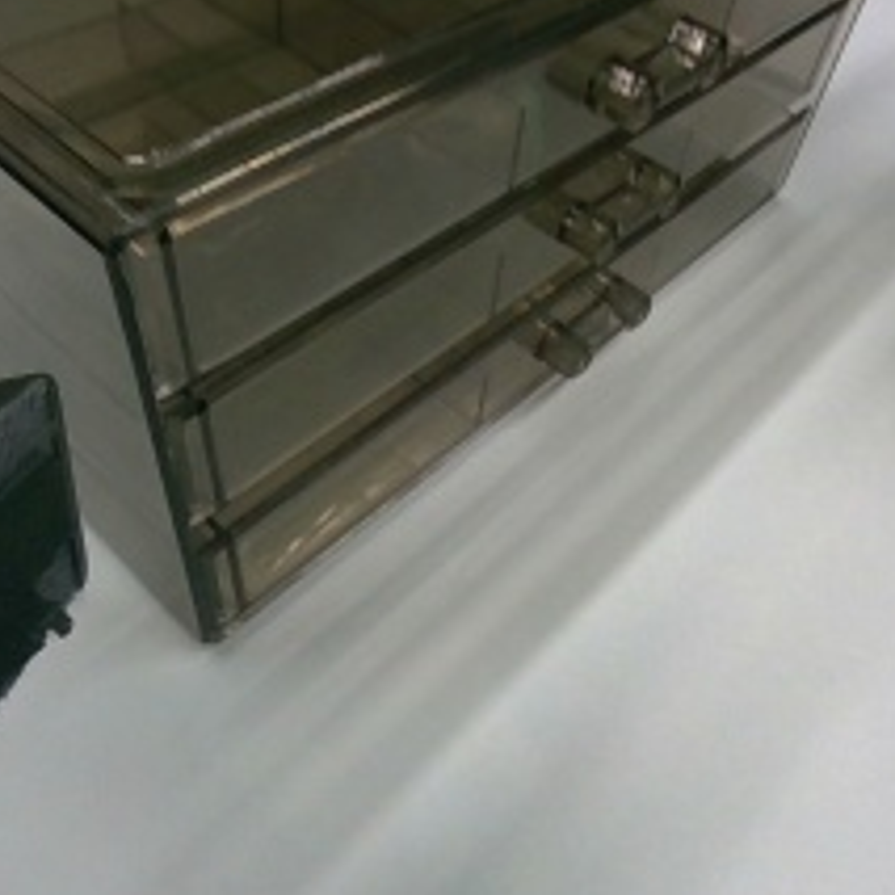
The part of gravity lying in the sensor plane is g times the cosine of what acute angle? 52 deg
